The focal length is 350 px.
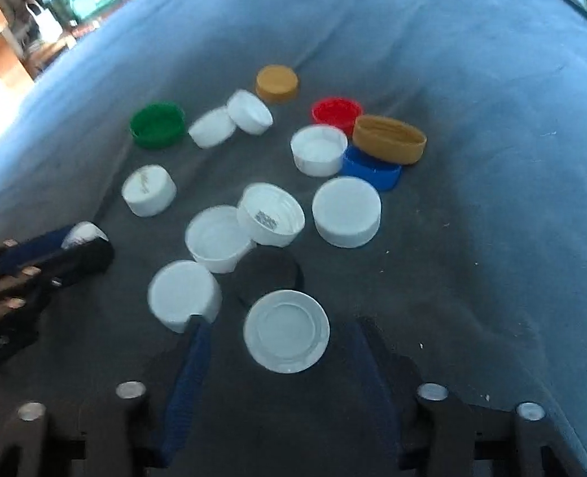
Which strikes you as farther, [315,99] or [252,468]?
[315,99]

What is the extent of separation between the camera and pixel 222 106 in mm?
213

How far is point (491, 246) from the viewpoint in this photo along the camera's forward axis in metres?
0.140

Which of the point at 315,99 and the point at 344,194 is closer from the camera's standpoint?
the point at 344,194

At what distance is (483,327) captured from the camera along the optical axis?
12.0 cm

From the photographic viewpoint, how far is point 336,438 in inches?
4.25

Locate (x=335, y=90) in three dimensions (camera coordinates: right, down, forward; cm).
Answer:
(2.9, -10.1, 22.0)

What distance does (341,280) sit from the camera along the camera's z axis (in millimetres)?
143

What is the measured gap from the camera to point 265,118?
8.03 inches

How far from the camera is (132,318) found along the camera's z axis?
0.147m

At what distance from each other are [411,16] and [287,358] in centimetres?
32.9

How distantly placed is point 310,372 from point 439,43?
27.3 centimetres

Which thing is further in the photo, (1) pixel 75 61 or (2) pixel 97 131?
(1) pixel 75 61

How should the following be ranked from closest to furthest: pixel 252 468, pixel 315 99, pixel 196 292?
pixel 252 468
pixel 196 292
pixel 315 99

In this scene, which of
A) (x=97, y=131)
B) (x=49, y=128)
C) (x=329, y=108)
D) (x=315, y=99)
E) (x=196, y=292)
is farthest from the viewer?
(x=49, y=128)

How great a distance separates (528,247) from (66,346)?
230 mm

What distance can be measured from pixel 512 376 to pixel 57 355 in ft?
0.679

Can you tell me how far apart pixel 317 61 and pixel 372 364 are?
23.2cm

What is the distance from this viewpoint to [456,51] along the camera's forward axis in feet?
0.772

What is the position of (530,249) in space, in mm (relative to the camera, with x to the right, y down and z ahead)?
(111, 5, 136)

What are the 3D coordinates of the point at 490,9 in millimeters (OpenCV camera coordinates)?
(225, -254, 281)

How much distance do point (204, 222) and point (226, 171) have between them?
0.043 metres

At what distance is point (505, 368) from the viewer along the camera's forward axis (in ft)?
0.359
